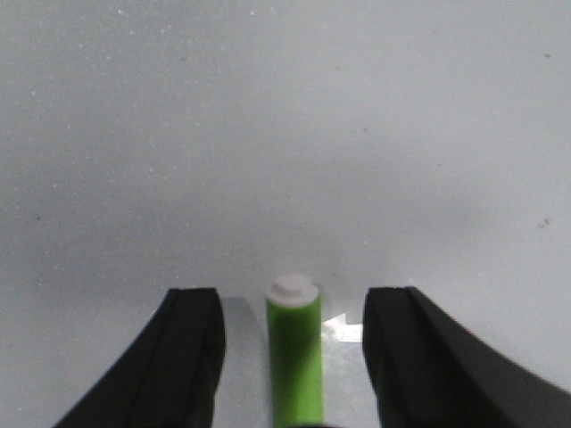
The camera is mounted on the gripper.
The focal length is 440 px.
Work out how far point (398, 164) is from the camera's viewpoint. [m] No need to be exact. Roughly 0.13 meters.
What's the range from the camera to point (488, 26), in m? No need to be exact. 0.13 meters, roughly.
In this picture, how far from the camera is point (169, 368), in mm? I'd estimate 82 millimeters.
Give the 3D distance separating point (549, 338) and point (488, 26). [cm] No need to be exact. 10 centimeters
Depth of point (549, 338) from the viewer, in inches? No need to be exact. Estimated at 6 inches.
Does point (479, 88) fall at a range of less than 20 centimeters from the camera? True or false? true
